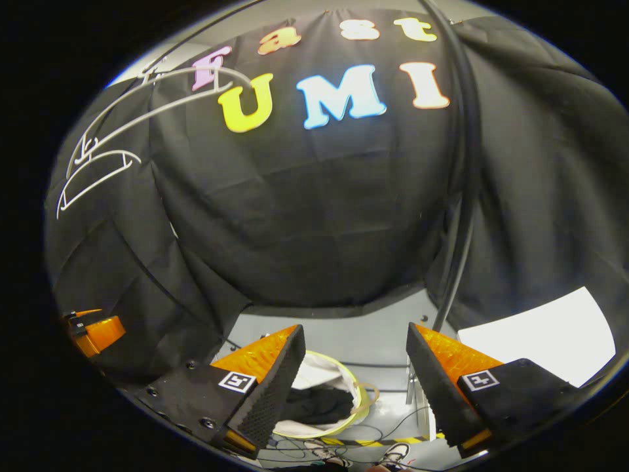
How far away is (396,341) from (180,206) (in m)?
1.355

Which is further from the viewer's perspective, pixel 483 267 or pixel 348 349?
pixel 348 349

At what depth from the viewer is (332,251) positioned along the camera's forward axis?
0.943 m

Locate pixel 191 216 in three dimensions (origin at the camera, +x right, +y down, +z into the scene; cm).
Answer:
(-66.6, -12.1, 97.9)

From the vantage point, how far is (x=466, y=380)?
48 millimetres

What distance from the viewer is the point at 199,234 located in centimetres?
100.5

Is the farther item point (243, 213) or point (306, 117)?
point (243, 213)

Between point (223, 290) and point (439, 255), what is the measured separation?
1.211m

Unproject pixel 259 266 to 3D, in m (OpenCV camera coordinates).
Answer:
(-0.283, 0.170, 1.024)

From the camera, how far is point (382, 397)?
23.33 inches

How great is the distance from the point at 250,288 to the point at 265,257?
254 millimetres

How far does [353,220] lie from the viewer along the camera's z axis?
2.852ft

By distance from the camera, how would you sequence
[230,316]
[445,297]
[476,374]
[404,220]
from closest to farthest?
[476,374] < [445,297] < [404,220] < [230,316]

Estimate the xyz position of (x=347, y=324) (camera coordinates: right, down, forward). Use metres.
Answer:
(0.154, 0.519, 0.983)

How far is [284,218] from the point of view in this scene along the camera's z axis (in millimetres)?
919

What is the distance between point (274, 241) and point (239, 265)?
0.251 m

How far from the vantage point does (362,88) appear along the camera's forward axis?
0.611m

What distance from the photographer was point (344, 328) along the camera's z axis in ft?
3.166

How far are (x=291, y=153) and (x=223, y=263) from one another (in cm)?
69.5

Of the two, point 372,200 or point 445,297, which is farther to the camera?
point 372,200

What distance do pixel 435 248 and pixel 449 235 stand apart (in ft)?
0.390

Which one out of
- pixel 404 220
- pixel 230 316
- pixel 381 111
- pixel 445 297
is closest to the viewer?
pixel 445 297

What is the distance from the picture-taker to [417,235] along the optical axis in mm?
879
